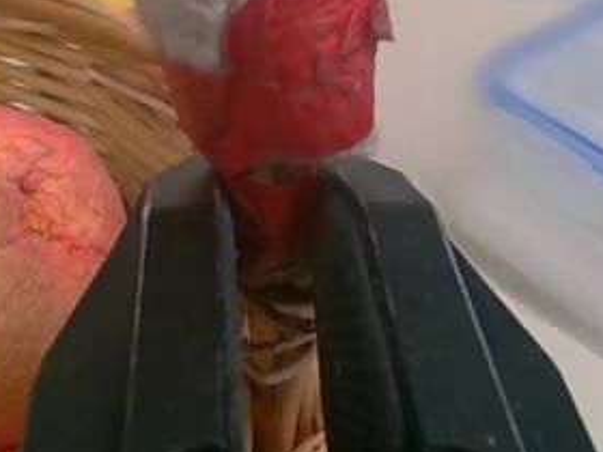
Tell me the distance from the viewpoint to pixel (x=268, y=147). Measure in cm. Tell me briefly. Somewhere near 8 cm.
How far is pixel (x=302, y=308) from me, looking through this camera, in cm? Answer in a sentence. Its depth is about 10 cm.
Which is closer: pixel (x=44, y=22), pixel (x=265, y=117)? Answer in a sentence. I'd say pixel (x=265, y=117).
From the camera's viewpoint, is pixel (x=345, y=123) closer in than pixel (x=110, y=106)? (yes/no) Yes
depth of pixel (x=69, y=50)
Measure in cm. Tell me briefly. Looks like 19 cm.
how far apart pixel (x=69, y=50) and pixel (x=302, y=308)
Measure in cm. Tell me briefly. 12 cm or so.
